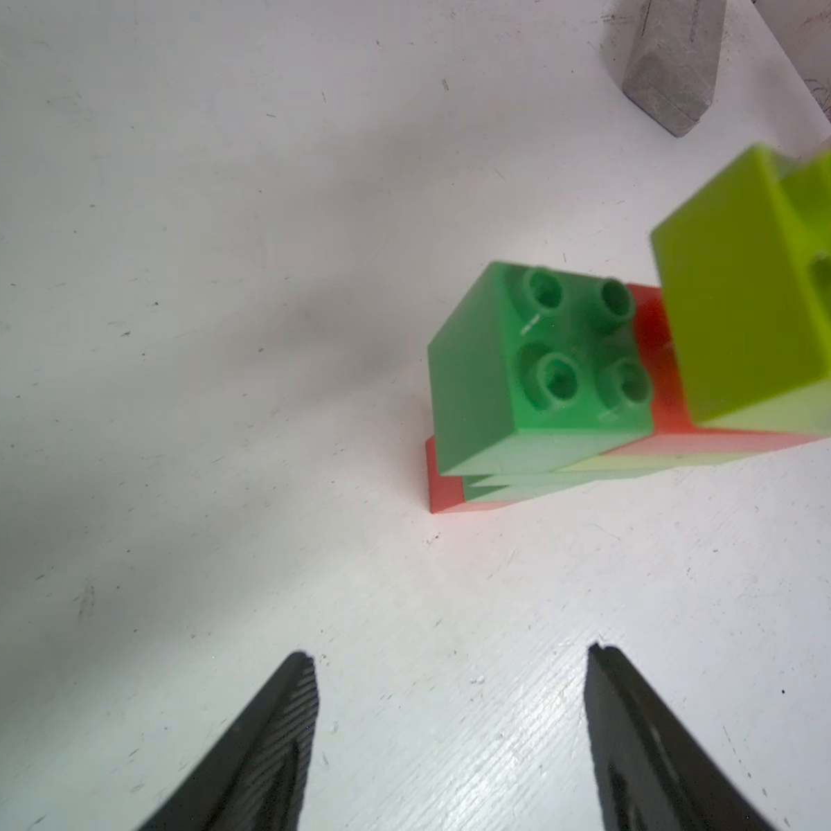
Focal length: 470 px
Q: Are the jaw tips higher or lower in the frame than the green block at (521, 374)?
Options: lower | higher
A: lower
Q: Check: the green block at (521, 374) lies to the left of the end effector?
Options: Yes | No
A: No
